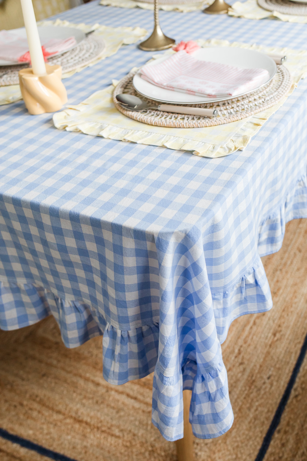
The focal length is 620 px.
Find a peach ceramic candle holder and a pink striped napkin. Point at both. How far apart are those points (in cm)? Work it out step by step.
Peach ceramic candle holder: pixel (43, 90), depth ≈ 118.0 cm
Pink striped napkin: pixel (202, 76), depth ≈ 121.7 cm
Gap across the image ≈ 31.0 cm
Depth gap = 121.7 − 118.0 = 3.7 cm
Total distance = √(gap across the image² + depth gap²) = √(31.0² + 3.7²) = 31.2 cm
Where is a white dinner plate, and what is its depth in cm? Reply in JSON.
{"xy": [211, 56], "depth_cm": 132.7}
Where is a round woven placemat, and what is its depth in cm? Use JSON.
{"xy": [222, 106], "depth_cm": 115.3}
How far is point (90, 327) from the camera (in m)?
1.145
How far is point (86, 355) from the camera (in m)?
1.554
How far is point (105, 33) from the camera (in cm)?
159.0
